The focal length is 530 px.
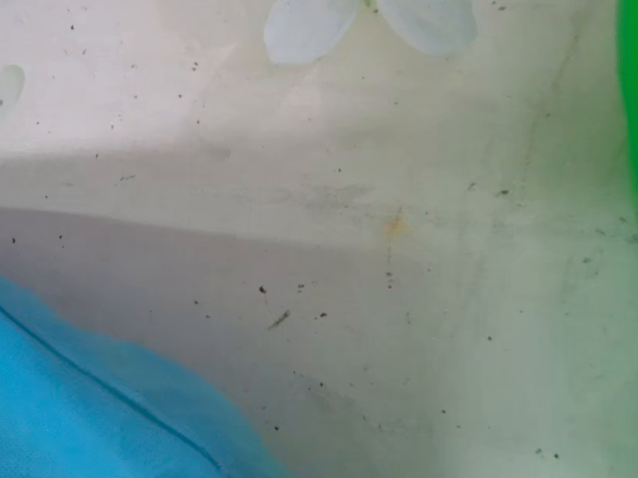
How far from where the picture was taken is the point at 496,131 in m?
0.22

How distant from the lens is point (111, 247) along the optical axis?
0.24 m

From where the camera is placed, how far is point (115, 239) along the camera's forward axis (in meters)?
0.24

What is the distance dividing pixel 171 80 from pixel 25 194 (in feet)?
0.30

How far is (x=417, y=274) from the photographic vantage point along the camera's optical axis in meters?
0.22

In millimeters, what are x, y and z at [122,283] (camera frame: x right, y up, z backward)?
(-93, -20, -236)

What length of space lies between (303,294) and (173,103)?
10.4 centimetres

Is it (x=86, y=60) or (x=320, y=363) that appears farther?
(x=86, y=60)

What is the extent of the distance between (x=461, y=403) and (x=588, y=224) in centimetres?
8.0

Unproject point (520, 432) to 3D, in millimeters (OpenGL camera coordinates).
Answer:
(74, -69, -211)

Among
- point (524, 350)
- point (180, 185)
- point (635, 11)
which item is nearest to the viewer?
point (635, 11)

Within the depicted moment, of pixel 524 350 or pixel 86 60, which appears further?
pixel 86 60

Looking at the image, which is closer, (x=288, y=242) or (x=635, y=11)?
(x=635, y=11)

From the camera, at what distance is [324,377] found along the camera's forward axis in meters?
0.22

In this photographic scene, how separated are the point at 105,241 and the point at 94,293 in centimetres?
2.4

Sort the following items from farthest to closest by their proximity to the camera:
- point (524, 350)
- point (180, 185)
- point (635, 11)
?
point (180, 185) → point (524, 350) → point (635, 11)

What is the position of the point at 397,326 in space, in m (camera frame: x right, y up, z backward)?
(0.030, -0.034, -0.221)

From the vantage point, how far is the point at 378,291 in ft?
0.73

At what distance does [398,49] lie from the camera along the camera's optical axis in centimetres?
23.2

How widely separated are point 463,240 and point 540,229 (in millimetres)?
28

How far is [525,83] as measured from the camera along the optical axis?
0.737 ft

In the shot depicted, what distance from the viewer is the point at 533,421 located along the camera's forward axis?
0.21 meters

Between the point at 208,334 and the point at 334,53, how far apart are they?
0.13 m
